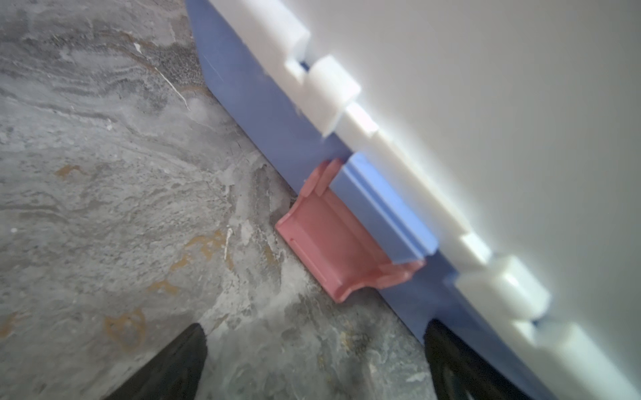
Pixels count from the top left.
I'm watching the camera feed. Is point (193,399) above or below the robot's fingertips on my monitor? Below
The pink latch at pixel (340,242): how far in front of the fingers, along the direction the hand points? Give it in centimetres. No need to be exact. 2 cm
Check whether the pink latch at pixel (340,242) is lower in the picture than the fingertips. No
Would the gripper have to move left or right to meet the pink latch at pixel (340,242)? Right
